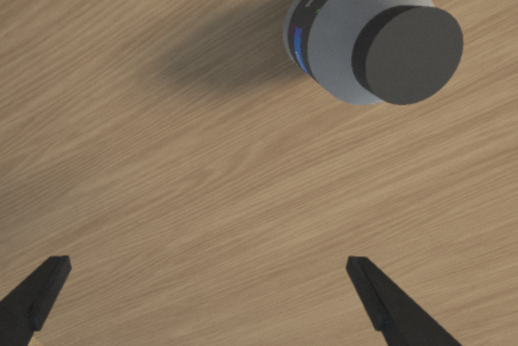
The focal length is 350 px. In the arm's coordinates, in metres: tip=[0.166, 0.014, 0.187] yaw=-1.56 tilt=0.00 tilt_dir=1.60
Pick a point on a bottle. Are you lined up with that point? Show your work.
Bottle: at (373, 39)
Going straight down, the gripper lands at: (211, 127)
Gap right in the image ≈ 0.050 m
Gap up in the image ≈ 0.064 m
Image right, in the arm's axes = (cos(yaw), sin(yaw)) = (cos(-1.56), sin(-1.56)) = (0.011, -1.000)
Image up, in the arm's axes = (-sin(yaw), cos(yaw)) = (1.000, 0.011)
Move = gap right · image right + gap up · image up = 0.050 · (0.011, -1.000) + 0.064 · (1.000, 0.011) = (0.065, -0.049) m
New position = tip + move = (0.166, 0.014) + (0.065, -0.049) = (0.231, -0.035) m
Length of the move = √(0.065² + (-0.049)²) = 0.081 m
Lined up (within 0.02 m)? 0.081 ≥ 0.02, so no
